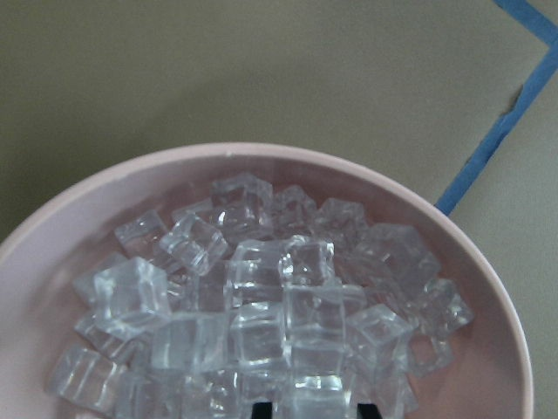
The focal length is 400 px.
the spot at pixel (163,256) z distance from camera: 16.8 centimeters
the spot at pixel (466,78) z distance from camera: 21.4 centimeters
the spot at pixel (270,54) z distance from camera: 20.8 centimeters
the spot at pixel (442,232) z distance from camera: 13.0 centimeters
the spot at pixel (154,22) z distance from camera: 20.3 centimeters
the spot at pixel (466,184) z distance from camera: 22.5 centimeters
